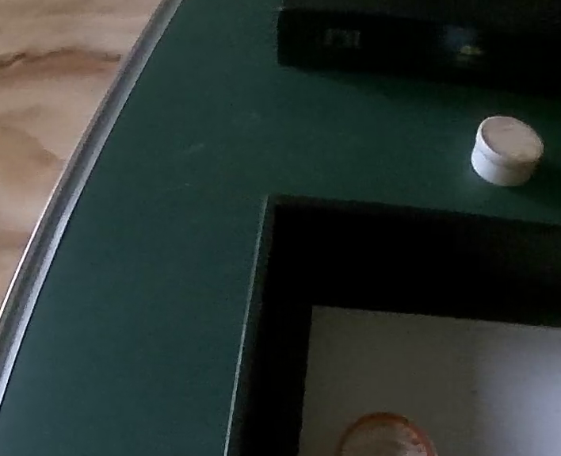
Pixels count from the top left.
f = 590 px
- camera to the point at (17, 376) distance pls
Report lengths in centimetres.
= 26.2
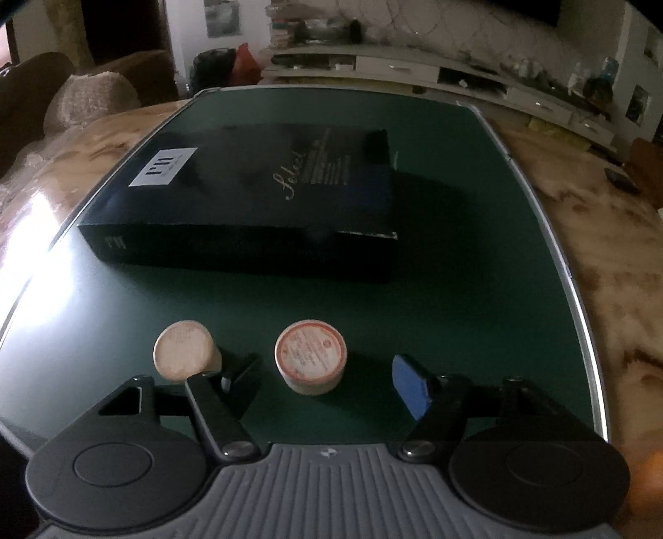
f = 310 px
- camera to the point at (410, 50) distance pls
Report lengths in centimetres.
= 138.9
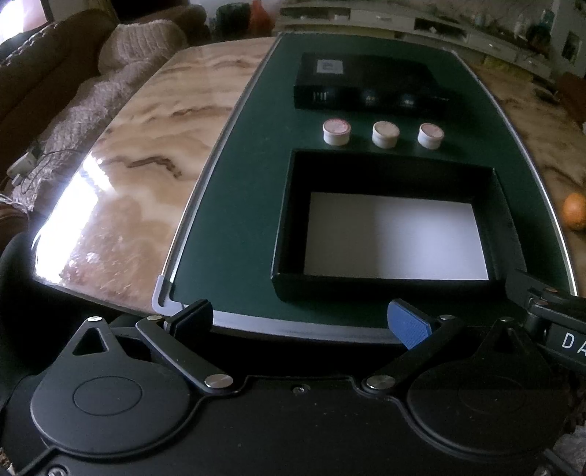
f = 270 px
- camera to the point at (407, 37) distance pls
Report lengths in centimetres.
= 144.4
